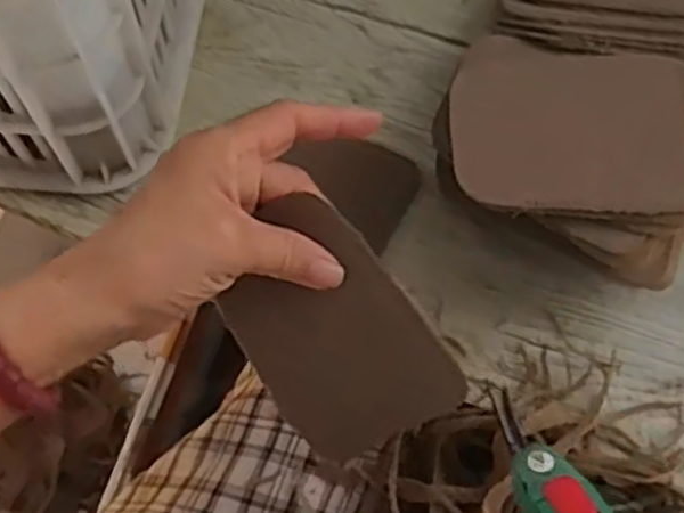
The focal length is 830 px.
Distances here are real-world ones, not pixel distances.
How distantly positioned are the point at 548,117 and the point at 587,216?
5.3 cm

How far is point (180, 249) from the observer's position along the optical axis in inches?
12.54

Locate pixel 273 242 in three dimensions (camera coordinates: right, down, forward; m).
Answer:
(-0.028, -0.006, 0.340)

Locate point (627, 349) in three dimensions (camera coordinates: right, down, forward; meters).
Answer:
(0.154, 0.050, 0.453)

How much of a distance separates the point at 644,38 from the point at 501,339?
0.183 meters

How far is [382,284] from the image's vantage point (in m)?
0.357

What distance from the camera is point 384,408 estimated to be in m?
0.372

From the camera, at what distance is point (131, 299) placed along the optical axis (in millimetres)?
319

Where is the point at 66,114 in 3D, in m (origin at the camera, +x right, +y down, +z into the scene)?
(-0.142, -0.073, 0.424)

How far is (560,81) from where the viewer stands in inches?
16.59

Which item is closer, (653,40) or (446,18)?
(653,40)

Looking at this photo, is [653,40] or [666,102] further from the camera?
[653,40]

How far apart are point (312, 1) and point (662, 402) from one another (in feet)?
1.085

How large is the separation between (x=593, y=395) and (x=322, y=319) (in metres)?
0.160

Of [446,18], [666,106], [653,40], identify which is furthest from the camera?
[446,18]

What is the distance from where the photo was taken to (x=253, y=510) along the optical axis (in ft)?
1.439

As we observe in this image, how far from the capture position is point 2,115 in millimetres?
434

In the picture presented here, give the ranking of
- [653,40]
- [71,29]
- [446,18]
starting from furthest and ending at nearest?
[446,18], [653,40], [71,29]

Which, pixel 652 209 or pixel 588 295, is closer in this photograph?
pixel 652 209

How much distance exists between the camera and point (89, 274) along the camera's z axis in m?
0.318

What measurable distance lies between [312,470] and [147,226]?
0.628ft

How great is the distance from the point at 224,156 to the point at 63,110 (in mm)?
131

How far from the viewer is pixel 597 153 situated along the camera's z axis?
0.404 m
